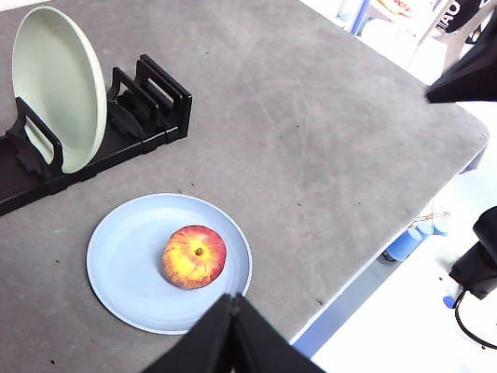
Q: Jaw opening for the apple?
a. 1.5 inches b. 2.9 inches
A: b.
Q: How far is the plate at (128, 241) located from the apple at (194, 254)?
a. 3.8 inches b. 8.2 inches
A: a.
